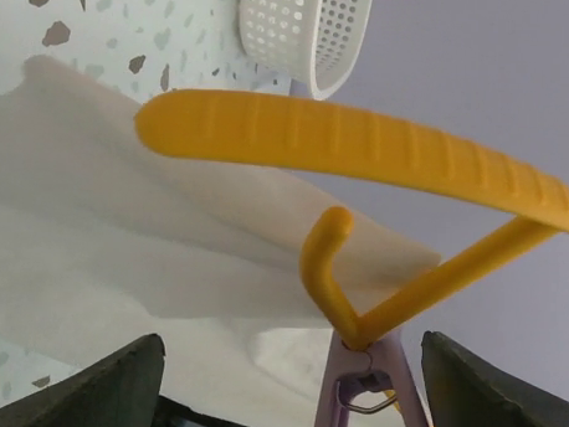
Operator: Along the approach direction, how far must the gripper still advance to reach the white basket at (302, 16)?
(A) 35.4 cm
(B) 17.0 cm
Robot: A
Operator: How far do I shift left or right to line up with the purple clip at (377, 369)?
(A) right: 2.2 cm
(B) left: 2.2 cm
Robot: A
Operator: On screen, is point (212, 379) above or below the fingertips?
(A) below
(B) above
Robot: A
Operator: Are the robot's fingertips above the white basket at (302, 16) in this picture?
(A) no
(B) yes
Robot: A
